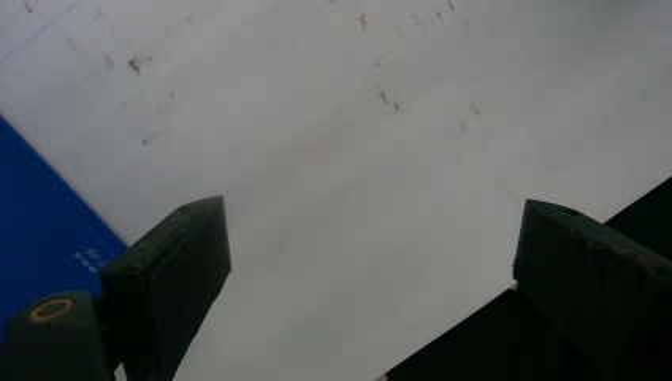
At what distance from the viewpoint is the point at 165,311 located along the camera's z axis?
6.6cm

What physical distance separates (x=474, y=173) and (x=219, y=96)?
167 millimetres

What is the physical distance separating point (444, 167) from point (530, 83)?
0.249 feet

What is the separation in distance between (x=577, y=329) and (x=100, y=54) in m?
0.242

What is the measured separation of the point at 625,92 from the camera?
0.226 metres

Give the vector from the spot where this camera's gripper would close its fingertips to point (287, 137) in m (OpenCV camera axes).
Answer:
(-0.039, -0.040, 0.096)

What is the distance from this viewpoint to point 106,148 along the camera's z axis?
200 millimetres

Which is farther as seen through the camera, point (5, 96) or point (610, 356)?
point (5, 96)

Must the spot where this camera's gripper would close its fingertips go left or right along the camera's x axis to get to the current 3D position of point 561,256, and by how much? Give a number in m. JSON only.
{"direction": "right", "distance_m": 0.041}

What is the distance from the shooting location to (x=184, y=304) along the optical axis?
0.074 meters

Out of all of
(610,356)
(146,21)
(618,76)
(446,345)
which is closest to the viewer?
(610,356)

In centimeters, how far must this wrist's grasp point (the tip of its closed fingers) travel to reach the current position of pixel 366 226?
11.3

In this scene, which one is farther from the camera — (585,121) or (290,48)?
(585,121)

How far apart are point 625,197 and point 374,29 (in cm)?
21.0

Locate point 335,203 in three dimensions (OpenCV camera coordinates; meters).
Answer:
(-0.001, 0.008, 0.220)

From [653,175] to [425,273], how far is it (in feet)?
0.575

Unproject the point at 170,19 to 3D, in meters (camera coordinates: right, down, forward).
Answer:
(-0.093, -0.095, 0.190)

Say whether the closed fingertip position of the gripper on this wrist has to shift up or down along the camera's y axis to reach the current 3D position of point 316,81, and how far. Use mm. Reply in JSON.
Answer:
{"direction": "up", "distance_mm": 72}

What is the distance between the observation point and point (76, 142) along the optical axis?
0.197 m

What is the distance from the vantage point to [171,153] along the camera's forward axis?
20.4 cm

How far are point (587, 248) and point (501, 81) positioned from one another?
176mm

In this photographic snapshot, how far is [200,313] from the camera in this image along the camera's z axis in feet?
0.268

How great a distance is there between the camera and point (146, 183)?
20.6 centimetres

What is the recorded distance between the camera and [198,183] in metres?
0.209

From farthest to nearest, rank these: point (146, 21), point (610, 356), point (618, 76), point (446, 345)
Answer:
point (446, 345) > point (618, 76) > point (146, 21) > point (610, 356)

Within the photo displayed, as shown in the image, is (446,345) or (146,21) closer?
(146,21)

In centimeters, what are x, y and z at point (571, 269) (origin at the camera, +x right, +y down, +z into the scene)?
(5.1, 1.7, 7.4)
